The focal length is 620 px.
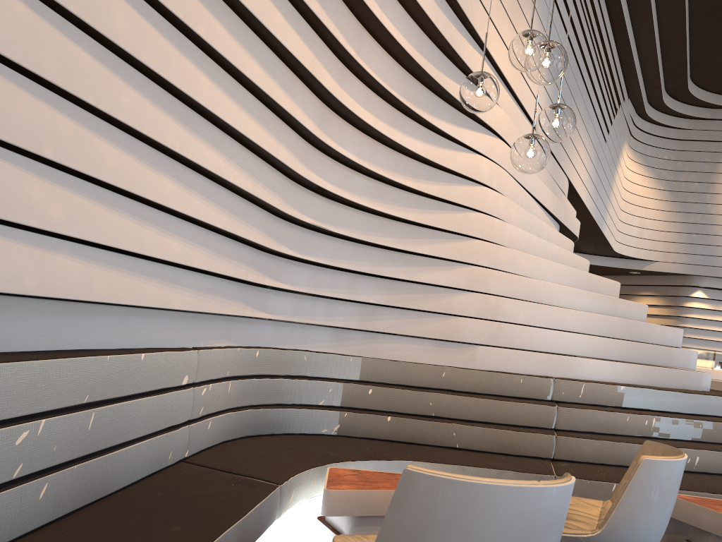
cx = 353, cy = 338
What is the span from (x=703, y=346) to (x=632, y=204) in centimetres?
308

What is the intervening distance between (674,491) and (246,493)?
171cm

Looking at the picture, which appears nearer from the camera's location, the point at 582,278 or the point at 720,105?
the point at 582,278

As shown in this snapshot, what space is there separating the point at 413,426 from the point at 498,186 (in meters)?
1.78

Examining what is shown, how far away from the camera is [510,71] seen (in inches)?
168

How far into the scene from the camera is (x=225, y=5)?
2.13 meters

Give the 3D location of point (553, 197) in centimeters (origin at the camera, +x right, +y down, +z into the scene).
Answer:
(182, -129, 567)

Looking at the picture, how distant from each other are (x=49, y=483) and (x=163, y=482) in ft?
2.27

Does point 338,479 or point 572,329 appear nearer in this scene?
point 338,479

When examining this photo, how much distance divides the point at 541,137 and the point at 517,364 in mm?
2162

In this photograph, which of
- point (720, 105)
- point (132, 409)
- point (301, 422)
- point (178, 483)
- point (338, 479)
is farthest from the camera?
point (720, 105)

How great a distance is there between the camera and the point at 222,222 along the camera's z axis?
2.62 m

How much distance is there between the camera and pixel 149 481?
8.35 feet

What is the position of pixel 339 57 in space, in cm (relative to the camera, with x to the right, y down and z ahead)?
(-7, -132, 292)

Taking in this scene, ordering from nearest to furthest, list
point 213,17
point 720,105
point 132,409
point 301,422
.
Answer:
point 213,17
point 132,409
point 301,422
point 720,105

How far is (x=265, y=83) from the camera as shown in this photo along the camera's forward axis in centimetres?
246

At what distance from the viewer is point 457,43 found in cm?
350

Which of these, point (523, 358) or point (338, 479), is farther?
point (523, 358)

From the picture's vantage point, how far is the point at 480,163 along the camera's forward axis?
163 inches

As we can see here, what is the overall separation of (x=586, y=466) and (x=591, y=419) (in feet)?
1.37

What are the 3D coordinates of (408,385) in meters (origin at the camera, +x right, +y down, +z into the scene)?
(0.37, 0.32, 4.24)

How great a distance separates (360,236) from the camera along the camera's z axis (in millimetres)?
3743

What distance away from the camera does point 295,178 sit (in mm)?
3155
